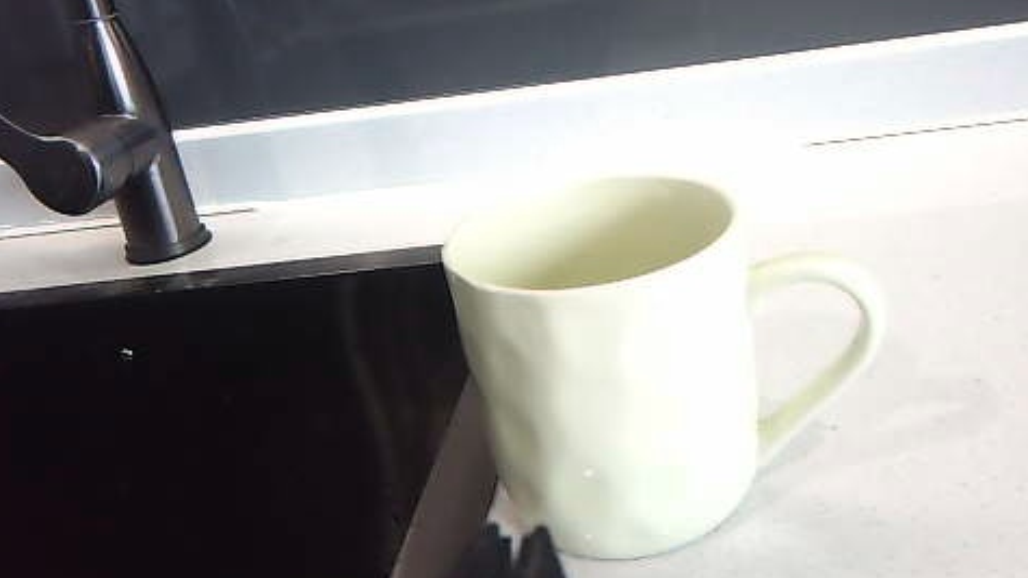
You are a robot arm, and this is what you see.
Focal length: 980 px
<question>Would the mug make it through a 300 mm-wide passage?
A. Yes
B. No</question>
<answer>A. Yes</answer>
<question>depth of the mug
A. 65 mm
B. 265 mm
C. 131 mm</question>
<answer>B. 265 mm</answer>
